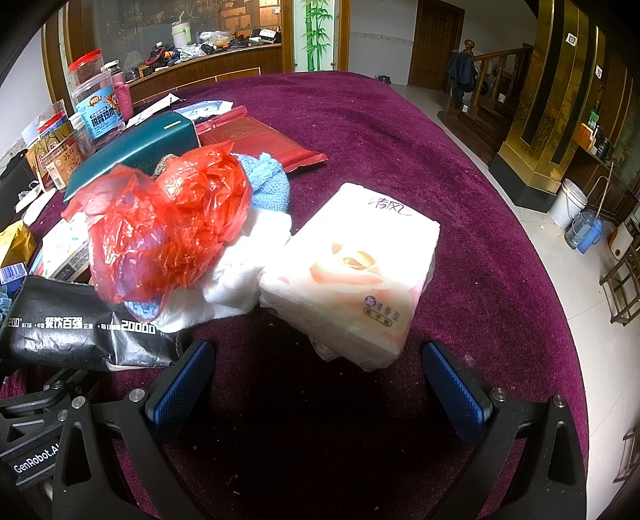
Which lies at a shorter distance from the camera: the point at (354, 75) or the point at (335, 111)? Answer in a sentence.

When the point at (354, 75) and the point at (335, 111) are compared by distance to the camera, the closer is the point at (335, 111).

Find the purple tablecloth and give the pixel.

(400, 140)

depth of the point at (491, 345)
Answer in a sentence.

In camera coordinates, the point at (491, 345) has a depth of 10.8 cm.

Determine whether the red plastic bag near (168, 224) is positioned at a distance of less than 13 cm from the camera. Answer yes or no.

Yes.

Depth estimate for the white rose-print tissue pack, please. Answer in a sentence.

The camera's distance to the white rose-print tissue pack comes out to 8.6 cm.

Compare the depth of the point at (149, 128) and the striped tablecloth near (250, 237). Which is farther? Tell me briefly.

I can't spot any striped tablecloth.

